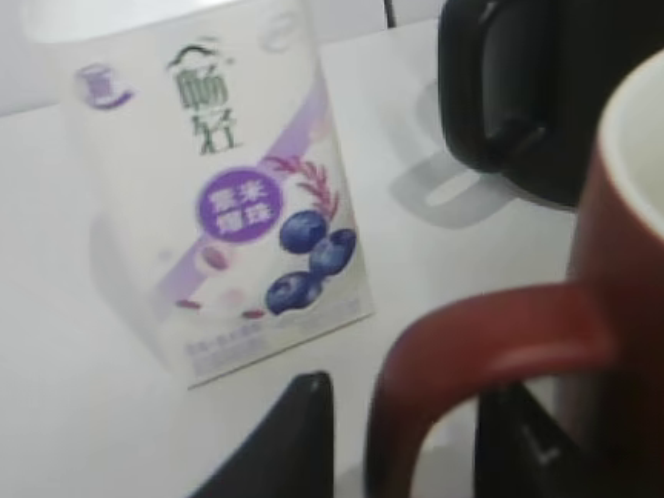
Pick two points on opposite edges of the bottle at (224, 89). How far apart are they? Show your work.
Real span ≈ 5.1 cm
Opposite edges: (82, 148), (315, 52)
Span in the image = √((315 - 82)² + (148 - 52)²) = 252 px
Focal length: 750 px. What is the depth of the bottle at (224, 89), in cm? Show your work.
Depth = focal length · real span / span in the image = 750 · 5.1 / 252 = 15.2 cm
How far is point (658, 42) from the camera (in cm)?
19.2
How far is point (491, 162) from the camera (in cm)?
20.6
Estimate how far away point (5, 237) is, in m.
0.258
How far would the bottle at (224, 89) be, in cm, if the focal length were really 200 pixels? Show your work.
Depth = focal length · real span / span in the image = 200 · 5.1 / 252 = 4.0 cm
